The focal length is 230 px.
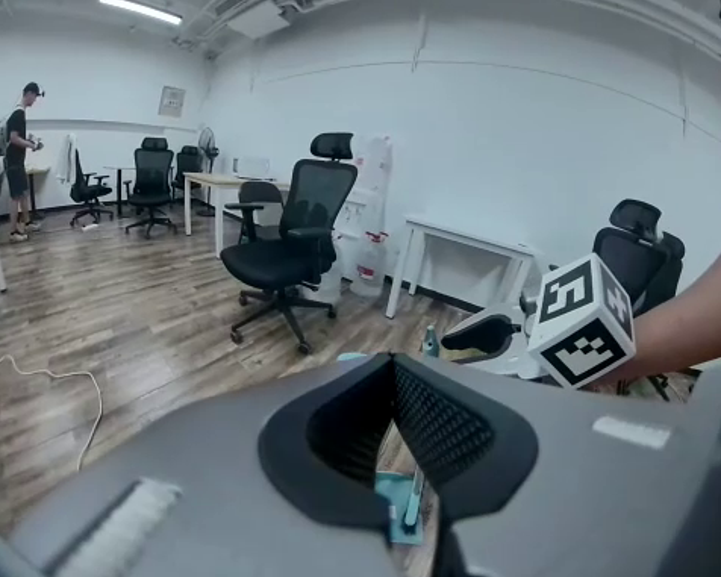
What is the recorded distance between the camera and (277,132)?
2412 mm

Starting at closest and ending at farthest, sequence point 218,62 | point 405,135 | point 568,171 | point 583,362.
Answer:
1. point 583,362
2. point 568,171
3. point 405,135
4. point 218,62

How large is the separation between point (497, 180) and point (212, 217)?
13.024 ft

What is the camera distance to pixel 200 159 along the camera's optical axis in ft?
10.19

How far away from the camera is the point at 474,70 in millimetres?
1192

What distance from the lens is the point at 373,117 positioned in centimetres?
177.4

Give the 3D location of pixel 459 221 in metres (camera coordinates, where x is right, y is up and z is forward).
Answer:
(0.784, 0.515, 1.641)

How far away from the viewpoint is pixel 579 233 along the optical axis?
1261mm

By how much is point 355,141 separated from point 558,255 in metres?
1.96

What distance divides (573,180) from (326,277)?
79.59 inches

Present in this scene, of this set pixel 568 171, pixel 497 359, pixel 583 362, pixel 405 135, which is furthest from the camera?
pixel 405 135

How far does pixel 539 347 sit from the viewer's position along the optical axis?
0.14 meters

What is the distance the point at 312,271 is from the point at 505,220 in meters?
1.50

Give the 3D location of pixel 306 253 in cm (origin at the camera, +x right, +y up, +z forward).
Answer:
(-31.9, 20.0, 132.8)

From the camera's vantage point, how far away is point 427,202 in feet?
5.95

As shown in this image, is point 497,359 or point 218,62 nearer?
point 497,359

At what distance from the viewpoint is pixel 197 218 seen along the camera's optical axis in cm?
310.5

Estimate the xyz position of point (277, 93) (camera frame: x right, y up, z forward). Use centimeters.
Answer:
(-115.0, 244.4, 223.1)

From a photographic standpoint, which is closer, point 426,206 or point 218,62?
point 426,206

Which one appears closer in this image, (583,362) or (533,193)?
(583,362)

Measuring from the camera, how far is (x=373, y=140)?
1.66m

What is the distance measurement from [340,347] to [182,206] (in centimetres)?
428.7

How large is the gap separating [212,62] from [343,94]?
3.67 m
